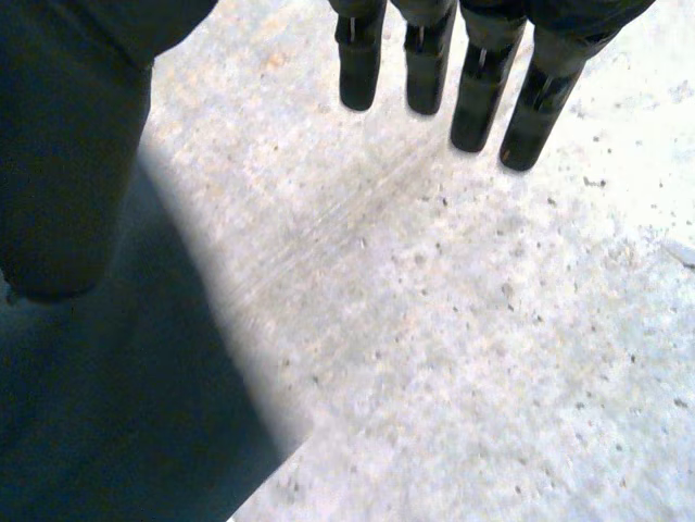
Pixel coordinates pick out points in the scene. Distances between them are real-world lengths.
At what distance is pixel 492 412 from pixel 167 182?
51.3cm

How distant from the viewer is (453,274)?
1.654ft

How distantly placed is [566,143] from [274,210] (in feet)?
1.232

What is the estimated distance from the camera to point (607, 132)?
51.6cm

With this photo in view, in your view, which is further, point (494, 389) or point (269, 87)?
point (269, 87)

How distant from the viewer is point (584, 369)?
1.492ft

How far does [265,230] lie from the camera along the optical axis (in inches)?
22.03

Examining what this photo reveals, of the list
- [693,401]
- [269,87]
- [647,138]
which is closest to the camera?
[693,401]

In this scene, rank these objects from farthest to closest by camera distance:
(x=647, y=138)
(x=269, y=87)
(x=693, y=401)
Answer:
1. (x=269, y=87)
2. (x=647, y=138)
3. (x=693, y=401)

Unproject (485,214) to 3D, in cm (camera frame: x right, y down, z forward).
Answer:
(17.2, -5.1, 51.6)

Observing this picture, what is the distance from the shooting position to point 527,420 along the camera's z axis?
451mm

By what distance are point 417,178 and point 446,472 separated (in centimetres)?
34.0

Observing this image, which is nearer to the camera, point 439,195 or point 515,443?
point 515,443

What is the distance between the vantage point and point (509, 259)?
19.59 inches

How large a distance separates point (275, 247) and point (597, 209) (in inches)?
15.37

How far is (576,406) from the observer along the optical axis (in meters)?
0.447

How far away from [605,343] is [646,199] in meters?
0.176

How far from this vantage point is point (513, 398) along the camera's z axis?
459 mm

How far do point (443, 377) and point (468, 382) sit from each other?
27mm

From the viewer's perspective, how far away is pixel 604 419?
1.442 feet

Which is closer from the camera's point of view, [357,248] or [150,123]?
[357,248]

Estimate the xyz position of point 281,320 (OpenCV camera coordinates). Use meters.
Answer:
(-0.076, 0.077, 0.525)

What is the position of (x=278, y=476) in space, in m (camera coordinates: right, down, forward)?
(-0.073, 0.246, 0.478)
